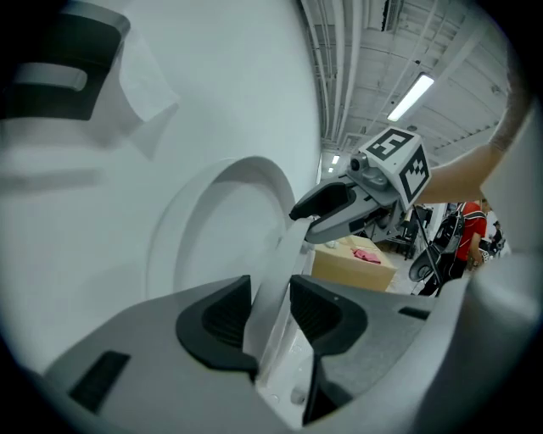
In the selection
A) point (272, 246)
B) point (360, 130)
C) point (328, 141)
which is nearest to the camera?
point (272, 246)

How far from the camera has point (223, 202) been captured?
0.15 metres

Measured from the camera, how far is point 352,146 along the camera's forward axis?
316.3 cm

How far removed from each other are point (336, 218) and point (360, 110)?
3250mm

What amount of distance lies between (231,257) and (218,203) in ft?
0.27

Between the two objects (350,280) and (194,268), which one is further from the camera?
(350,280)

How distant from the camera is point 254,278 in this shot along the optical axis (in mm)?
241

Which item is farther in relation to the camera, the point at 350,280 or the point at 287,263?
the point at 350,280

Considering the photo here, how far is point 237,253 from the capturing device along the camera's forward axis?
0.19 meters

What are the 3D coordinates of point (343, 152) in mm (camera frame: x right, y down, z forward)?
(2424, -2071, 3656)

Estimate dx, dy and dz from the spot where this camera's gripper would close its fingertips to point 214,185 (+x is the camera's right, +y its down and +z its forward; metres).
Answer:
(-0.066, -0.084, 0.016)

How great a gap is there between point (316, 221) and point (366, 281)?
741 millimetres

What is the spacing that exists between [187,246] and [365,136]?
3.89m

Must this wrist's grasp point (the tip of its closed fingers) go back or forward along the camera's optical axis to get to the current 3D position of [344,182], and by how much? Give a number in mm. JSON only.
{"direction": "forward", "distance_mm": 68}

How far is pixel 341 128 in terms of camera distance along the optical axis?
2277mm

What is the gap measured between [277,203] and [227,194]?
0.546 feet

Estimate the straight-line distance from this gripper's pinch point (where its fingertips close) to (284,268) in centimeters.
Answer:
1.2

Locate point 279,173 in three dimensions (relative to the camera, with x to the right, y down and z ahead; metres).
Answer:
(0.019, -0.081, 0.244)

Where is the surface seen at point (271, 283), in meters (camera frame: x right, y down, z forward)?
(0.001, 0.057, 0.098)

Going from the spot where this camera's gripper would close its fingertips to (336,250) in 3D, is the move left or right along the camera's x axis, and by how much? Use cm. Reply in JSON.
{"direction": "right", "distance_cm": 38.7}

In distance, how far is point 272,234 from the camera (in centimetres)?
29.8

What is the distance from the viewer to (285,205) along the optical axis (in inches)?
12.89

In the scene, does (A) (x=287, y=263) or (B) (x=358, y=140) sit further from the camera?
(B) (x=358, y=140)

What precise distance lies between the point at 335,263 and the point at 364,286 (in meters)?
0.23

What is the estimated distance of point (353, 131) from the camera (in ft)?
8.30

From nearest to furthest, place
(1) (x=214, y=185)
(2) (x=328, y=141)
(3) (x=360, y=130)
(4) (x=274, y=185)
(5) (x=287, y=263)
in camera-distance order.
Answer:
(5) (x=287, y=263), (1) (x=214, y=185), (4) (x=274, y=185), (3) (x=360, y=130), (2) (x=328, y=141)

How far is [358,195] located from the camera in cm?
14.6
